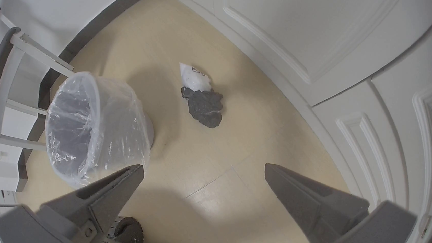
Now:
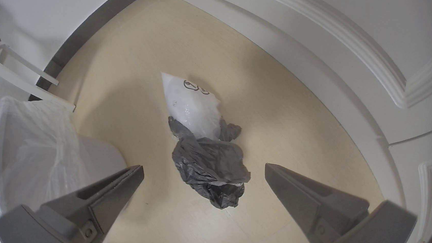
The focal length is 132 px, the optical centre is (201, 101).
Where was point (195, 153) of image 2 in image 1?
[200, 97]
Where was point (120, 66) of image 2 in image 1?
[140, 55]
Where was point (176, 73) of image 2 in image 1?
[186, 62]
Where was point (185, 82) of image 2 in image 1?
[192, 68]
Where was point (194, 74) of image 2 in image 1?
[195, 64]
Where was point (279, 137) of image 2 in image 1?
[244, 101]
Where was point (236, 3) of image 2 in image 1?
[223, 21]
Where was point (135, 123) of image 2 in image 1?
[156, 94]
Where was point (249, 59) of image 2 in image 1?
[230, 55]
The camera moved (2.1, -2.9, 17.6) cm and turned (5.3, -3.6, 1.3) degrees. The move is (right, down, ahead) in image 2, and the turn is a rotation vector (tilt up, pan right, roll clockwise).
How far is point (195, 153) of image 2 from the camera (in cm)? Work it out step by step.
Same point in image 1: (200, 97)
Lens distortion: small
With the camera's turn undone = (200, 97) rotated by (-5.3, 3.6, -1.3) degrees = (208, 109)
Disparity in y = 109 - 153 = -44 px
Pixels from centre = 109 - 101 = 8 px
Depth = (focal length × move down - pixels from centre × move ahead) / disparity = (132 × (-2.9) - 8 × 17.6) / (-44) = (-382.8 - 140.8) / (-44) = -523.6 / (-44) = 11.9 cm
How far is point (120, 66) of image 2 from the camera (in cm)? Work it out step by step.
Same point in image 1: (140, 55)
Lens distortion: too large to triangulate
Estimated depth ≈ 36.7 cm
